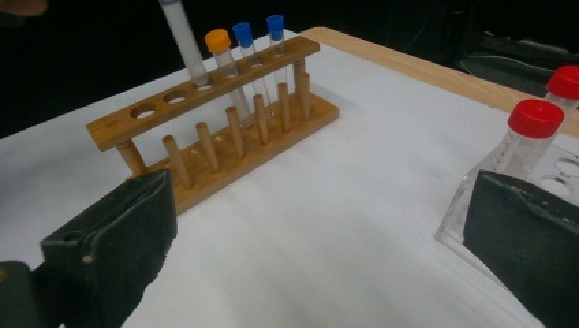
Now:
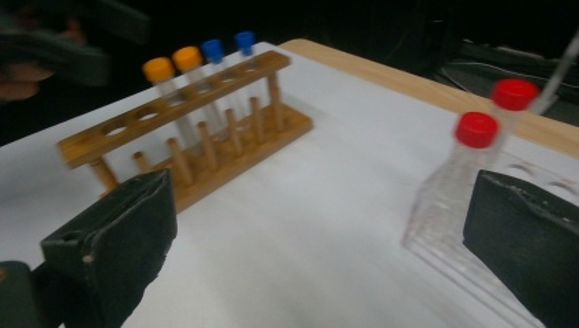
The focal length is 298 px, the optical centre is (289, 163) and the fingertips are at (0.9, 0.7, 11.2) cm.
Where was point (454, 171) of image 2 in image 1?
[502, 163]
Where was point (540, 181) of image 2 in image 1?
out of view
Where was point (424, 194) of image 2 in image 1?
[465, 186]
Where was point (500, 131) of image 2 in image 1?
[563, 121]
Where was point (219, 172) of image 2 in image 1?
[245, 160]
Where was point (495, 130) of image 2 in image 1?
[561, 119]
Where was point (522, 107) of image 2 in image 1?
out of view
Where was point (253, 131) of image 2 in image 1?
[278, 119]
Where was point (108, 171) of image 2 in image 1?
[137, 154]
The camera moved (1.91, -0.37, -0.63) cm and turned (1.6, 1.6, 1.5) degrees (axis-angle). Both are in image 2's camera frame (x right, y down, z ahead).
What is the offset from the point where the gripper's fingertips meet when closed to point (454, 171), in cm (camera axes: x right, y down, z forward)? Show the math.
Same point in image 1: (502, 163)
Lens distortion: small
With the camera's turn undone = (502, 163) rotated by (-1.6, -1.6, -1.5) degrees = (490, 166)
Shift in x = 490 - 454 = 36 px
Pixels from centre = 490 - 289 = 201 px
Depth = (focal length * move right - pixels from centre * move ahead) / shift = (298 * 1.91 - 201 * (-0.63)) / 36 = (569.18 - (-126.63)) / 36 = 695.81 / 36 = 19.3 cm
Right of the camera = (x - centre x) * depth / focal length = (454 - 289) * 19.3 / 298 = 10.7 cm
Down from the camera = (y - centre y) * depth / focal length = (171 - 163) * 19.3 / 298 = 0.5 cm
From the fingertips = (right, down, depth) - fingertips = (10.7, 0.5, 19.3) - (0.9, 0.7, 11.2) = (9.8, -0.2, 8.1) cm
Between the fingers? no
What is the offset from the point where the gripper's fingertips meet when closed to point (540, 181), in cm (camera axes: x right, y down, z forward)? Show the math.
Same point in image 1: out of view, so can't triangulate
Estimated depth ~ 19.9 cm
Right of the camera ~ 17.0 cm
Down from the camera ~ 1.2 cm
From the fingertips = (right, down, depth) - fingertips = (17.0, 1.2, 19.9) - (0.9, 0.7, 11.2) = (16.1, 0.5, 8.7) cm
Between the fingers? no
